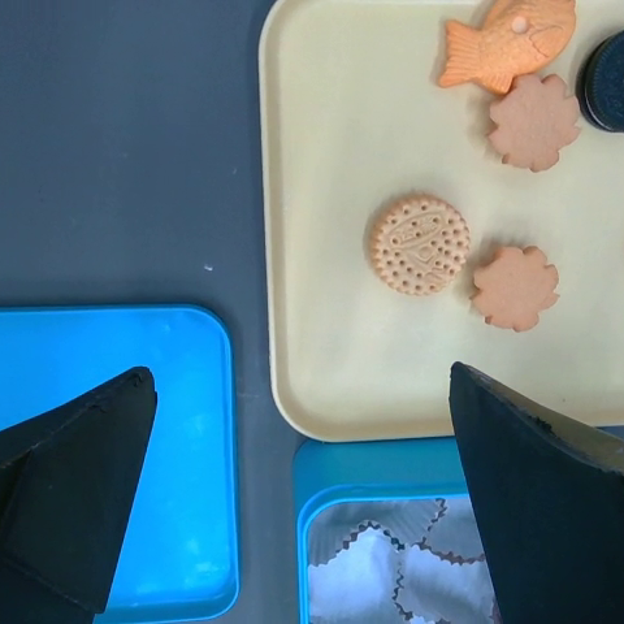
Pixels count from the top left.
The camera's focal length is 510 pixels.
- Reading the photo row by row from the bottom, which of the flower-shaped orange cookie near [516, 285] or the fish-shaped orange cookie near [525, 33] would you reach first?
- the flower-shaped orange cookie
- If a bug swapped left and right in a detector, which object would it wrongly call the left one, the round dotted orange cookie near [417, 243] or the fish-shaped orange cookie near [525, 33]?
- the fish-shaped orange cookie
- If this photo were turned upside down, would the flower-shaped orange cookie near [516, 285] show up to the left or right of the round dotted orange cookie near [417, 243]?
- left
